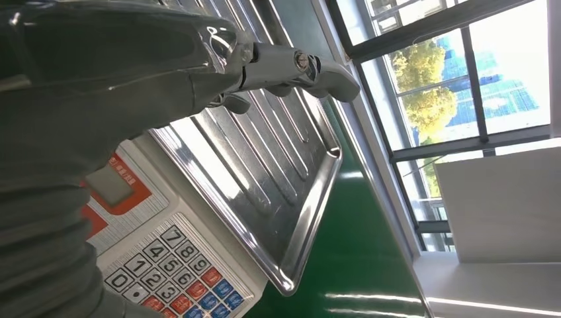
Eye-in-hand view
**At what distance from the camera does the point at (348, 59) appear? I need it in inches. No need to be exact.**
~86in

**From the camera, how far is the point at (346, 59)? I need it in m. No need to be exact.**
~2.18m

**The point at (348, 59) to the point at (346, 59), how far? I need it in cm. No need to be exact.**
~2cm

